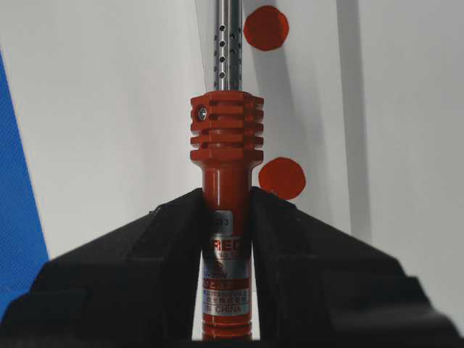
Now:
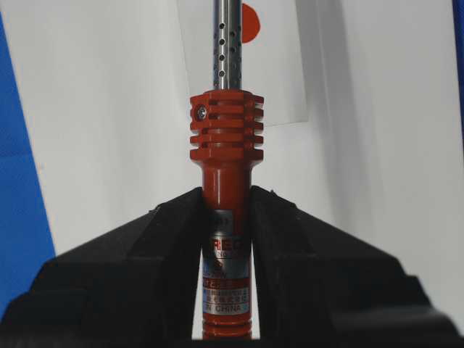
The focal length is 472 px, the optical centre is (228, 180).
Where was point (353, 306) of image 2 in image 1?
on the gripper
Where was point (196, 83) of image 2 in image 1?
hidden
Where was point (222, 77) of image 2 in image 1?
moved
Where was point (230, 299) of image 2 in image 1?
moved
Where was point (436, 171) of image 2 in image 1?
out of view
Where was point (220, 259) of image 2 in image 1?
moved
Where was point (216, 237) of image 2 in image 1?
moved
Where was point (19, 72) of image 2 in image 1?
[42, 208]
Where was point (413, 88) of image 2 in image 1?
out of view
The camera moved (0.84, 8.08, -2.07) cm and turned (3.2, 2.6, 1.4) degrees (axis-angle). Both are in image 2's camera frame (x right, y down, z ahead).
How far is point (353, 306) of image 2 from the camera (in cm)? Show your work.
Same point in image 1: it moves with the camera, so can't triangulate
Estimated depth ≈ 7.2 cm
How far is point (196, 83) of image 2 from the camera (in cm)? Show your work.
Same point in image 1: hidden, so can't triangulate
Estimated depth ≈ 22.5 cm
